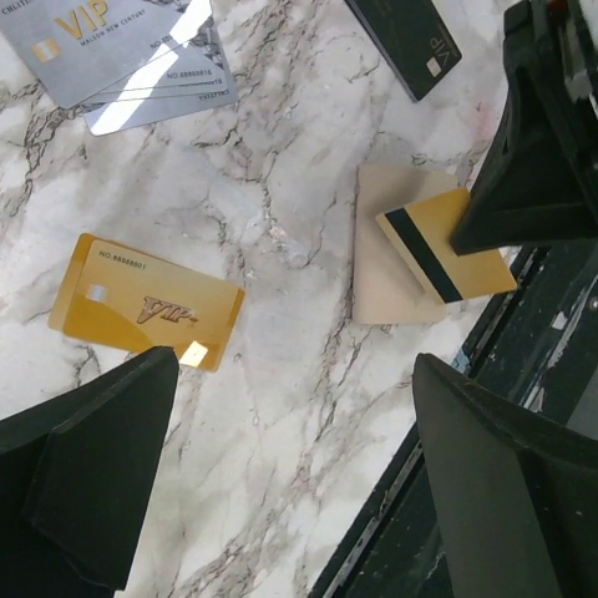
In this photo, the way the pale silver card located at column 79, row 44 must go, left or right, to reach the black card located at column 409, row 30 is right.
In the image, the gold VIP card located at column 135, row 302 is, relative to the black card located at column 409, row 30, on the left.
The black card located at column 409, row 30 is the target; the vertical direction the gold VIP card located at column 135, row 302 needs to travel in the image is up.
